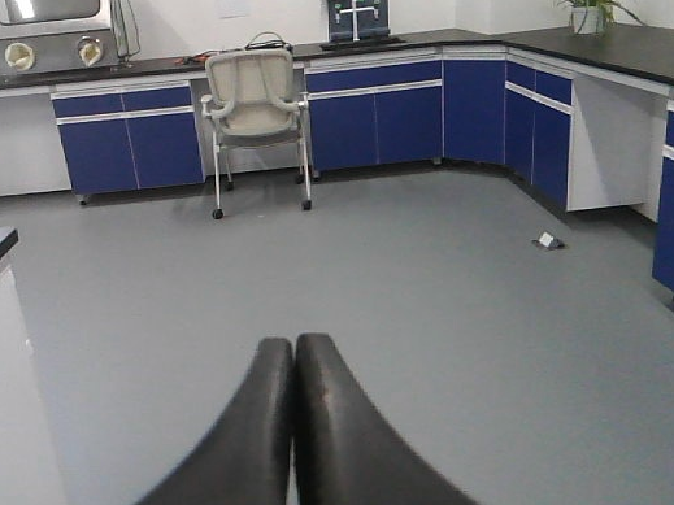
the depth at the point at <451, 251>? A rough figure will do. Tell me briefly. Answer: Maybe 2.8 m.
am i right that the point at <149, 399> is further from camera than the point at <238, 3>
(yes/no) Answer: No.
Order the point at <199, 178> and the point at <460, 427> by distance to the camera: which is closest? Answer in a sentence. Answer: The point at <460, 427> is closer.
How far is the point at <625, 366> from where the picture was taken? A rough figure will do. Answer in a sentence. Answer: The point at <625, 366> sits about 1.9 m away.
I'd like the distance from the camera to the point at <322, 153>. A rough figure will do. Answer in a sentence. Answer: I'd say 3.8 m.
